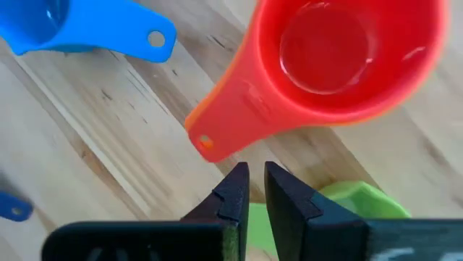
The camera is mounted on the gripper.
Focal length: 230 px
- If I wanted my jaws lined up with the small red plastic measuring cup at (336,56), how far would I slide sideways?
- 0.054 m to the right, roughly.
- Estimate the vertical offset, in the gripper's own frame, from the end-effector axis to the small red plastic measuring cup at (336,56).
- It's 0.048 m up.
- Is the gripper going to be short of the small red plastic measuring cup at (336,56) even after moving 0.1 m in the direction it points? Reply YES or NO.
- NO.
